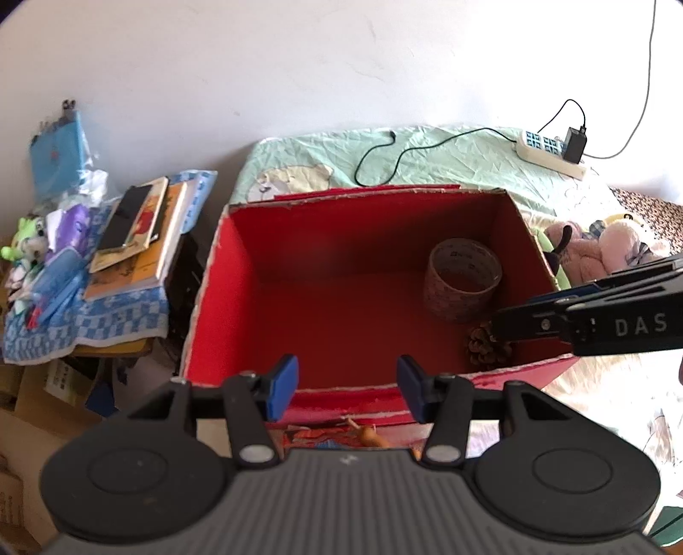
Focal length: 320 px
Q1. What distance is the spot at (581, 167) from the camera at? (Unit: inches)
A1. The camera is 18.8 inches from the spot at (581, 167).

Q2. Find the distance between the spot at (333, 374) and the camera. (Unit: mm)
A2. It's 316 millimeters away.

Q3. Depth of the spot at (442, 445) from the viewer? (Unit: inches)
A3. It's 2.4 inches away.

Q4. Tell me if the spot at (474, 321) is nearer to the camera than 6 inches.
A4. no

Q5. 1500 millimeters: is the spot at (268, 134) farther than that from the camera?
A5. no

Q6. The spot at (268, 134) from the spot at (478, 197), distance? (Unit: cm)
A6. About 50.2 centimeters apart.

